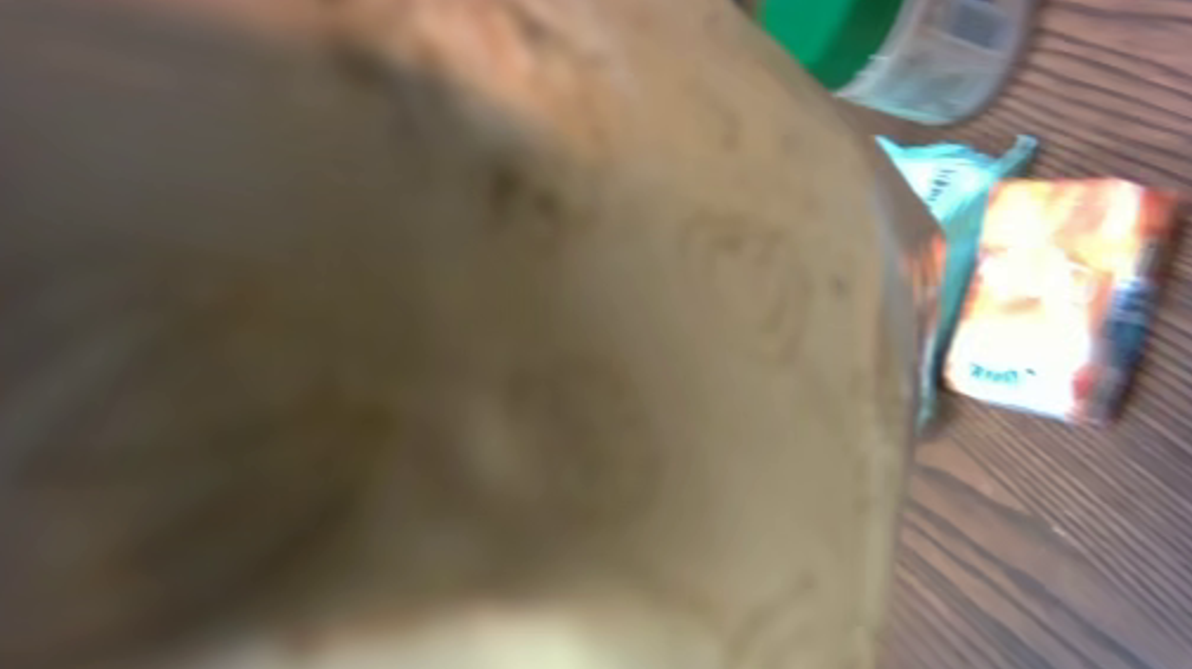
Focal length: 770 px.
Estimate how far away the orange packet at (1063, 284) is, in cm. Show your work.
True size ≈ 7.3 cm
Opposite edges: (1030, 410), (1090, 181)
Apparent size = sqrt((1090 - 1030)^2 + (410 - 181)^2) = 237 px
Depth = focal length * true size / apparent size = 770 * 7.3 / 237 = 23.7 cm
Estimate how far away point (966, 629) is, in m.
0.289
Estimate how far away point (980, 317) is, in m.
0.262
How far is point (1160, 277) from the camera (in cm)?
23.6
